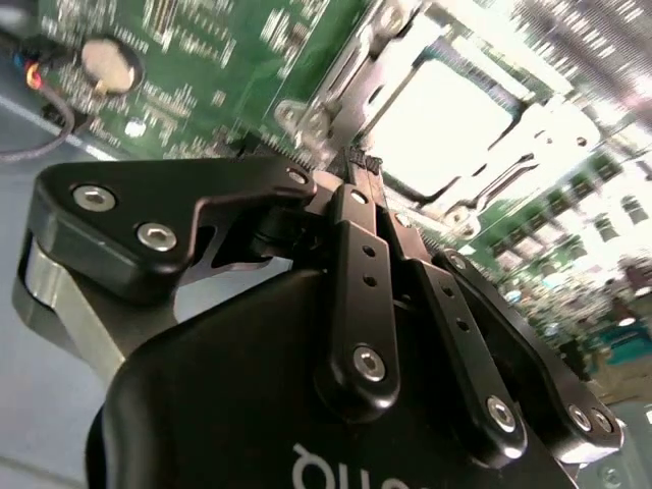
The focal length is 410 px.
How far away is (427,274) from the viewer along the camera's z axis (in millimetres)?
105

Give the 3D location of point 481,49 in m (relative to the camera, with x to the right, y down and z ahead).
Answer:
(0.051, -0.063, 0.130)

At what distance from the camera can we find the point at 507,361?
10.5 centimetres

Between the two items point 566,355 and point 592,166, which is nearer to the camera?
point 592,166

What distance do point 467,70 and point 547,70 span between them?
1.04 inches

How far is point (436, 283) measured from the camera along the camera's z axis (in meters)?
0.103

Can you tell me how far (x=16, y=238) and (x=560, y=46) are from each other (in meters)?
0.196

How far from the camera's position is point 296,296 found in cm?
8.5

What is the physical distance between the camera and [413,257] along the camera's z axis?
0.385ft

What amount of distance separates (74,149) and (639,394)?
29.0 centimetres

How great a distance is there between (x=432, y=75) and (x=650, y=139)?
8.3 cm

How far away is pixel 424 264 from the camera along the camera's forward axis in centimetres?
11.0

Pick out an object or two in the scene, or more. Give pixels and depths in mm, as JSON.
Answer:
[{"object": "cpu", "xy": [440, 124], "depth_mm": 145}]

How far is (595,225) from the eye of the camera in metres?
0.172

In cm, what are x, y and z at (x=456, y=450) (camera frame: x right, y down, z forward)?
(2.4, 3.7, 7.1)

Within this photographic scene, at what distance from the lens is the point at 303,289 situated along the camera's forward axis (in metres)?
0.088

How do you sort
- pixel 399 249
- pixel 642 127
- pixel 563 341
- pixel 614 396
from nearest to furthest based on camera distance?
1. pixel 399 249
2. pixel 642 127
3. pixel 614 396
4. pixel 563 341

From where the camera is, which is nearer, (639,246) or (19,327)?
(19,327)
